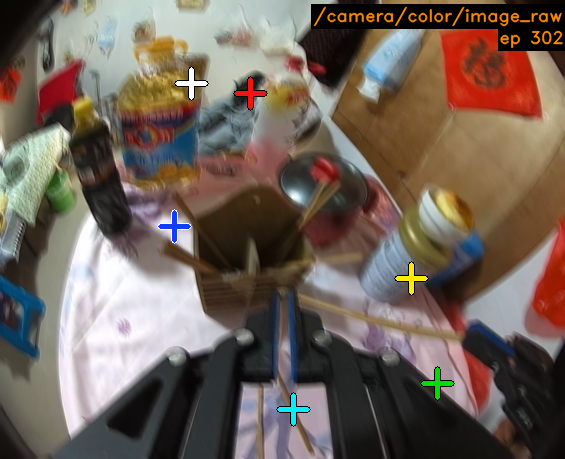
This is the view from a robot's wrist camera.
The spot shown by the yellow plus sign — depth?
33.8 cm.
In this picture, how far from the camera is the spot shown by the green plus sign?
30.8 cm.
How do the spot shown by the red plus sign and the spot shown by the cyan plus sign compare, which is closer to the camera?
The spot shown by the cyan plus sign.
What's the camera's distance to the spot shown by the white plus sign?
27.5 cm.
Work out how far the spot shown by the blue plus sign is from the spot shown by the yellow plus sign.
45.4 cm.
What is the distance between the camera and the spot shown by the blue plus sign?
38.6 cm.
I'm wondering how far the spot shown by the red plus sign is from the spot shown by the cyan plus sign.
118.2 cm.
